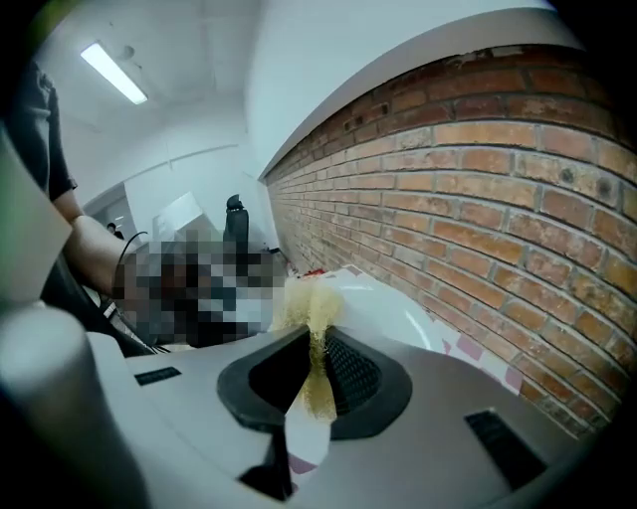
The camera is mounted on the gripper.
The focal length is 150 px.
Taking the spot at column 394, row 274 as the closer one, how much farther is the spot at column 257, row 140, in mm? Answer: 963 mm
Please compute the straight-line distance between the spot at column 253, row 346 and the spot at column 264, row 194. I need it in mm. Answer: 2877 mm
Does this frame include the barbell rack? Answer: Nope
